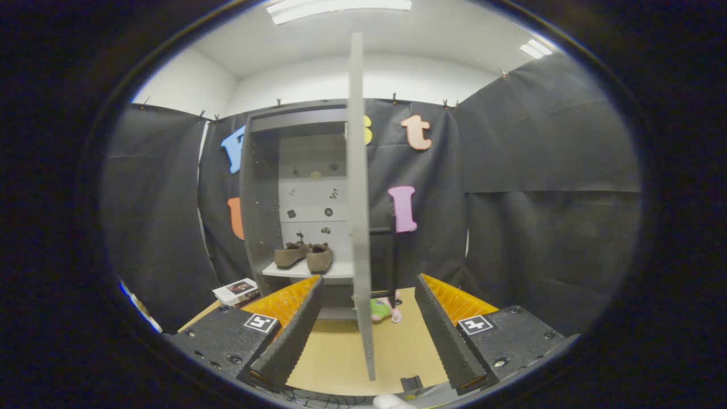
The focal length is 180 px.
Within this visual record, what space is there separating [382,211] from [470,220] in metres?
0.580

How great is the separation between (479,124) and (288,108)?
99.7 centimetres

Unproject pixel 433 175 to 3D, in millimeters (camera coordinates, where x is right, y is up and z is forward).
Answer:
(395, 216, 1068)

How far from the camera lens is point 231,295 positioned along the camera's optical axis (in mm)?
591

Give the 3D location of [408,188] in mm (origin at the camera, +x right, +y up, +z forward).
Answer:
(231, 115, 1064)

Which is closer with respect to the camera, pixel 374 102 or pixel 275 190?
pixel 275 190

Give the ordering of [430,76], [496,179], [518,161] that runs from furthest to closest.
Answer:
[430,76], [496,179], [518,161]

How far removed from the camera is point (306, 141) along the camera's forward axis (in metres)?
0.783

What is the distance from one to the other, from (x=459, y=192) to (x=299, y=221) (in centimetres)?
94.5

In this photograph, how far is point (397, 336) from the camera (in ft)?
1.819

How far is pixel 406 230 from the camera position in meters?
1.076

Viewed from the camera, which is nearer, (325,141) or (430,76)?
(325,141)

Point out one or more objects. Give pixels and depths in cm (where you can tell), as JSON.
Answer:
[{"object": "open cabinet door", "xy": [359, 216]}, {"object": "shoe cabinet", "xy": [258, 193], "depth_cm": 61.4}, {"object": "white cabinet shelf", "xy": [284, 271], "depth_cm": 56.5}, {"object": "brown shoes", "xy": [319, 261]}]

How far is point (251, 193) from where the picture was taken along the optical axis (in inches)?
22.16

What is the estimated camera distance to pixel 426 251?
3.600 feet

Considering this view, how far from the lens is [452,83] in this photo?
40.28 inches

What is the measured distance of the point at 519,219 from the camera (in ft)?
2.169

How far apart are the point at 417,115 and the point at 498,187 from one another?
0.722 metres
